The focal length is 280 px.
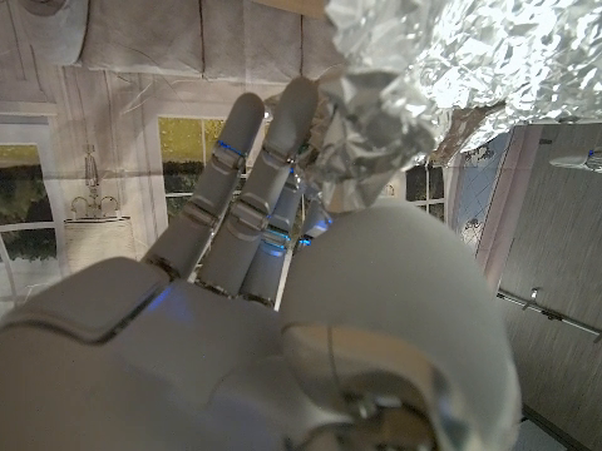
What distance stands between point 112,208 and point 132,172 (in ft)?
0.226

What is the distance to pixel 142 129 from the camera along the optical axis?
448mm

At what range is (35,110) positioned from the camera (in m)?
0.392

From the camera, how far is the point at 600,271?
142.2 centimetres

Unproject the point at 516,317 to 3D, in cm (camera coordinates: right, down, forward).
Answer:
(120.4, 48.7, 171.4)

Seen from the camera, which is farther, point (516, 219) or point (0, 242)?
point (516, 219)

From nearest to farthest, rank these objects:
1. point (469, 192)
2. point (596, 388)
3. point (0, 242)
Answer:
1. point (0, 242)
2. point (469, 192)
3. point (596, 388)

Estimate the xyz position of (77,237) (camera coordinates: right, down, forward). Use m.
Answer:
(-0.392, 0.019, 0.445)

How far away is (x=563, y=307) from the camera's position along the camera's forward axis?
60.39 inches

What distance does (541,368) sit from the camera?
1625 millimetres

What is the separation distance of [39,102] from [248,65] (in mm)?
337

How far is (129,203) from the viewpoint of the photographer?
46.1 centimetres

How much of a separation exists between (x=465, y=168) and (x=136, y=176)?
0.807 meters

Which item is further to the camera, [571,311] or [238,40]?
[571,311]

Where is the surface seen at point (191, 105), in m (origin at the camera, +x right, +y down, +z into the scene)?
(-0.194, -0.193, 0.474)

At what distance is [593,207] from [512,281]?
19.49 inches

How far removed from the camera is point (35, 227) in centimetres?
42.8

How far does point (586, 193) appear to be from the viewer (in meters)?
1.435

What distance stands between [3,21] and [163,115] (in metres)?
0.228

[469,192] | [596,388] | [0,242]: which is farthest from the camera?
[596,388]

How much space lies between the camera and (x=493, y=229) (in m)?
0.904

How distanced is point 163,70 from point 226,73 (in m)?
0.104

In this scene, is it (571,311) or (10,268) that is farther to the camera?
(571,311)
